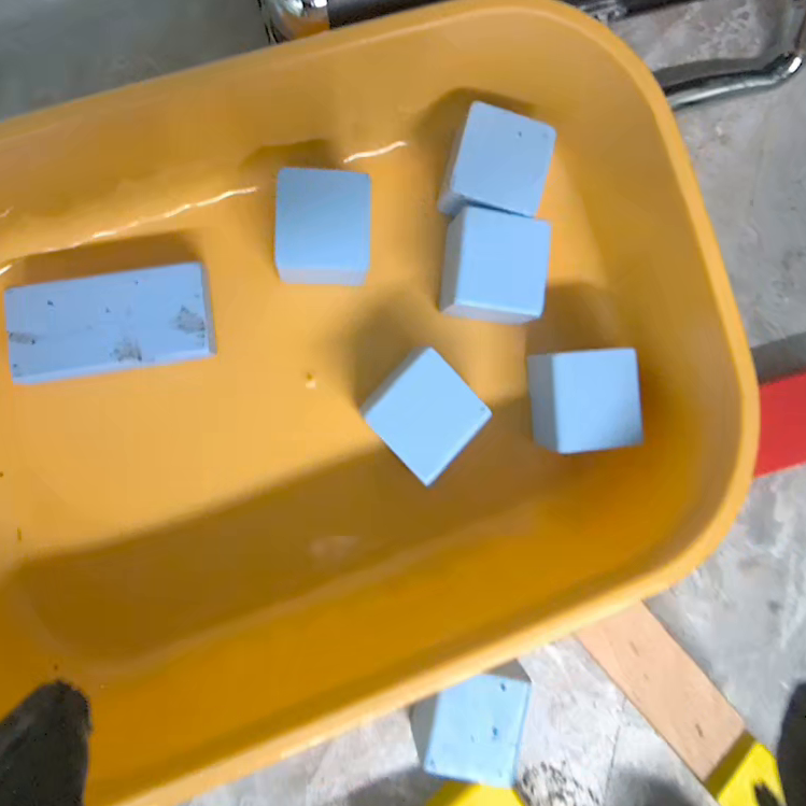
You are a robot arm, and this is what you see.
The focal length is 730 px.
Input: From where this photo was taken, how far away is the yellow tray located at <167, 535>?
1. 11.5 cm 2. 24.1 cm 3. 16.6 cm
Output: 2
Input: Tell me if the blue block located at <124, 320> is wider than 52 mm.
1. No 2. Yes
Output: 1
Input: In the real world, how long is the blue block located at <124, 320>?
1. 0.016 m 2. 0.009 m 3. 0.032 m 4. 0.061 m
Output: 4
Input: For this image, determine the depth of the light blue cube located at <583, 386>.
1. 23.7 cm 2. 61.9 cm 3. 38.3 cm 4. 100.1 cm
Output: 1
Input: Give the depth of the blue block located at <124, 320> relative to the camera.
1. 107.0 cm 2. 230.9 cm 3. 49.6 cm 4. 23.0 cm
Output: 4
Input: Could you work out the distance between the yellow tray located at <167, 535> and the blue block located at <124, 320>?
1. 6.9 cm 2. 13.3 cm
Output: 1
